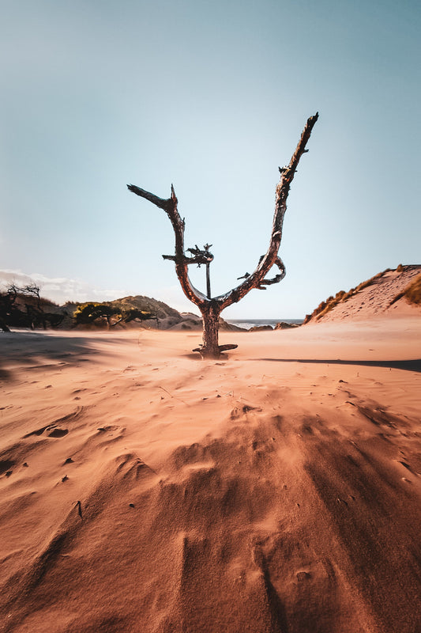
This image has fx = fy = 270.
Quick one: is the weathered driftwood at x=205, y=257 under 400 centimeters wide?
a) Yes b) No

a

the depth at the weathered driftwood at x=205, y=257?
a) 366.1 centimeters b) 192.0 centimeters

a

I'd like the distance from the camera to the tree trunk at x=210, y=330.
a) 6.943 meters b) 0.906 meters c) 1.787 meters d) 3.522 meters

d

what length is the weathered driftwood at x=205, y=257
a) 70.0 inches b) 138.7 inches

b

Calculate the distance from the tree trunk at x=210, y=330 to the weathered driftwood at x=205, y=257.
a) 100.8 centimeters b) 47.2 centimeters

a

